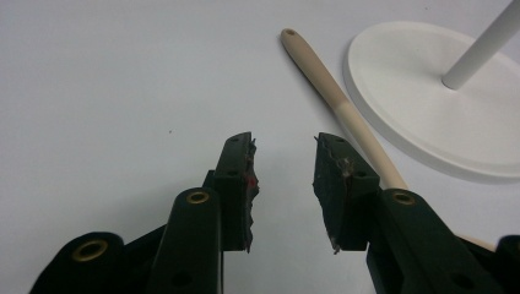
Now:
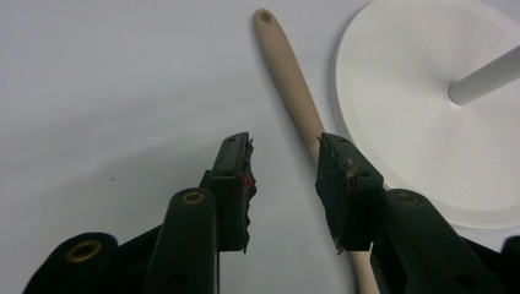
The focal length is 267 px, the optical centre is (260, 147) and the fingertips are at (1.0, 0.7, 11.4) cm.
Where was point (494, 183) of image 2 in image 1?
[499, 144]
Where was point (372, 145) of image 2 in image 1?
[389, 115]
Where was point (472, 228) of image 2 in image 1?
[484, 174]
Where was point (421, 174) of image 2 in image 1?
[434, 139]
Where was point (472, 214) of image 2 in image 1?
[483, 165]
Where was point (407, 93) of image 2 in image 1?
[409, 81]
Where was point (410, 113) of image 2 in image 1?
[414, 94]
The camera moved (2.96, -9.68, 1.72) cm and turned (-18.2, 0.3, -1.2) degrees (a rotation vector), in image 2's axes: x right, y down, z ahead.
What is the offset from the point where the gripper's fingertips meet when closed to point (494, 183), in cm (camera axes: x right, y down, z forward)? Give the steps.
Same point in image 1: (499, 144)
Lens distortion: small
Corrected for the turn = (499, 144) rotated by (18.2, -0.3, 1.2) degrees = (510, 62)
Shift in y = 62 - 183 = -121 px
Pixels from centre = 62 - 147 = -85 px
Depth = (focal length * move down - pixels from centre * move ahead) / shift = (267 * (-9.68) - (-85) * 1.72) / (-121) = (-2584.56 - (-146.2)) / (-121) = -2438.36 / (-121) = 20.2 cm
Right of the camera: about 18.0 cm
Down from the camera: about 2.7 cm
From the fingertips = (right, down, depth) - fingertips = (18.0, 2.7, 20.2) - (1.0, 0.7, 11.4) = (17.0, 2.0, 8.8) cm
If I closed now, would that point be between the fingertips? no
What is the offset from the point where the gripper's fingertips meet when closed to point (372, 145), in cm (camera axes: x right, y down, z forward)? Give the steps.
Same point in image 1: (389, 115)
Lens distortion: small
Corrected for the turn = (389, 115) rotated by (18.2, -0.3, 1.2) degrees = (401, 26)
Shift in y = 26 - 145 = -119 px
Pixels from centre = 26 - 147 = -121 px
Depth = (focal length * move down - pixels from centre * move ahead) / shift = (267 * (-9.68) - (-121) * 1.72) / (-119) = (-2584.56 - (-208.12)) / (-119) = -2376.44 / (-119) = 20.0 cm
Right of the camera = (x - centre x) * depth / focal length = (372 - 260) * 20.0 / 267 = 8.4 cm
Down from the camera = (y - centre y) * depth / focal length = (145 - 147) * 20.0 / 267 = -0.1 cm
From the fingertips = (right, down, depth) - fingertips = (8.4, -0.1, 20.0) - (1.0, 0.7, 11.4) = (7.4, -0.8, 8.6) cm
If I closed now, would that point be between the fingertips? no
